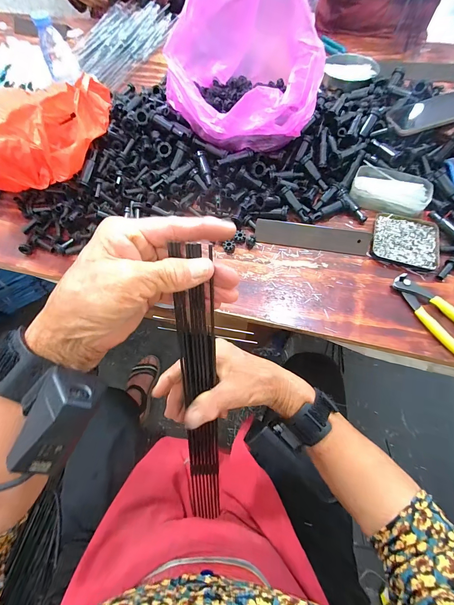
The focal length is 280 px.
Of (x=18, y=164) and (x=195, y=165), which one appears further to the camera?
(x=195, y=165)

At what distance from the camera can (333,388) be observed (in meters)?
0.51

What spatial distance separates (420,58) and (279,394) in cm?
97.2

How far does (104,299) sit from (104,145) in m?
0.43

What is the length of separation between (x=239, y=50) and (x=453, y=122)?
38.7cm

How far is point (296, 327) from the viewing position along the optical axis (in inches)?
15.62

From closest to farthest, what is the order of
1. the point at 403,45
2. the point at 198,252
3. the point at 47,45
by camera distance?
the point at 198,252, the point at 47,45, the point at 403,45

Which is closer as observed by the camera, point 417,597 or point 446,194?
point 417,597

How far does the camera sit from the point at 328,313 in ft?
1.32

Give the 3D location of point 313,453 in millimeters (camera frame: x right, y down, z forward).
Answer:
(93, 162, 303)

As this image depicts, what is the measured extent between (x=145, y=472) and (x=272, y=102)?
64.5cm

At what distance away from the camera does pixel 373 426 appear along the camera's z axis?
0.97 meters

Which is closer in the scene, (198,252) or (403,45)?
(198,252)

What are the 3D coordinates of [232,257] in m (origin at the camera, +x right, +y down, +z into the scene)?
(0.009, -0.071, 0.449)

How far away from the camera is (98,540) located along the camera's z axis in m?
0.39

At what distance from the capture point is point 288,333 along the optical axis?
0.99m

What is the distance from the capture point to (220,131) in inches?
17.63

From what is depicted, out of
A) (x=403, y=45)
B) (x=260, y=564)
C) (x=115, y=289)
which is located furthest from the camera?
(x=403, y=45)

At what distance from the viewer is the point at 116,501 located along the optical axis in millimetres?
442

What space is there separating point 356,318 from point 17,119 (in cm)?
54.6

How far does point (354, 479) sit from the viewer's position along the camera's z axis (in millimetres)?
272

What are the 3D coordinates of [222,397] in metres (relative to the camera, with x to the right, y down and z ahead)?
(-0.004, 0.090, 0.268)

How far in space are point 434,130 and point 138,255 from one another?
0.56m
